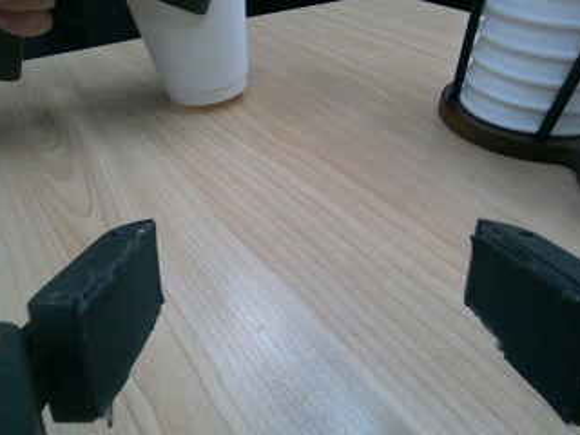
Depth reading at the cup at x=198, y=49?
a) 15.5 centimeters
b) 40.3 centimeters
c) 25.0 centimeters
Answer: c
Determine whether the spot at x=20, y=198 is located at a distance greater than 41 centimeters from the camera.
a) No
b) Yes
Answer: a
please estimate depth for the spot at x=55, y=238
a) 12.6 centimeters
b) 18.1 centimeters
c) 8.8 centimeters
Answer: b
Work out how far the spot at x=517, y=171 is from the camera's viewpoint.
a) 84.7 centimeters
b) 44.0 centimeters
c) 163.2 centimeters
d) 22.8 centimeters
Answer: d
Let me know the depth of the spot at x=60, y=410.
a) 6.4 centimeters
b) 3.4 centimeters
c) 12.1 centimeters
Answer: a
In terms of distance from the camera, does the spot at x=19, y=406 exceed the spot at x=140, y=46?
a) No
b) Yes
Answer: a
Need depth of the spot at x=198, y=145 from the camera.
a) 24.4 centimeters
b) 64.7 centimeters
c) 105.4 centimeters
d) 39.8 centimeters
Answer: a
